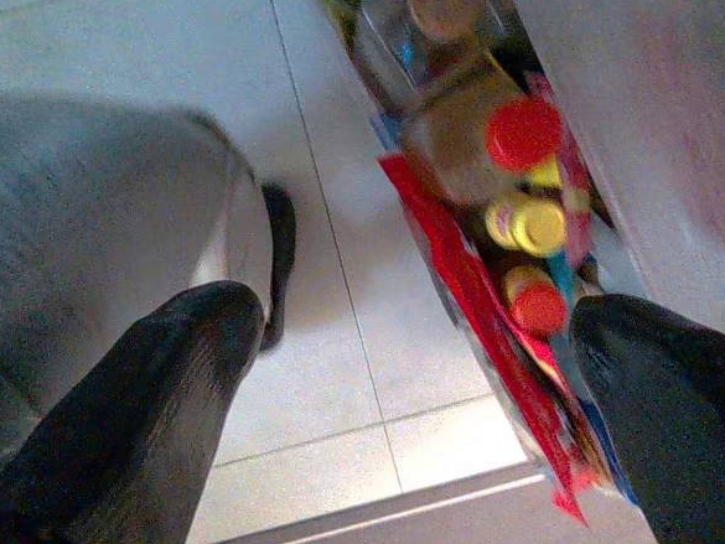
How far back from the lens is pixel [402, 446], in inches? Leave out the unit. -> 28.5
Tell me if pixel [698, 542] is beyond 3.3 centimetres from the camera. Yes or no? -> Yes
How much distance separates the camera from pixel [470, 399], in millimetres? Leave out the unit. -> 712
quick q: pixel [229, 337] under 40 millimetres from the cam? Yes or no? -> No
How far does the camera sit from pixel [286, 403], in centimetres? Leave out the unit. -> 69.7
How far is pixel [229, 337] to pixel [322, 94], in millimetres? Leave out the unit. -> 562
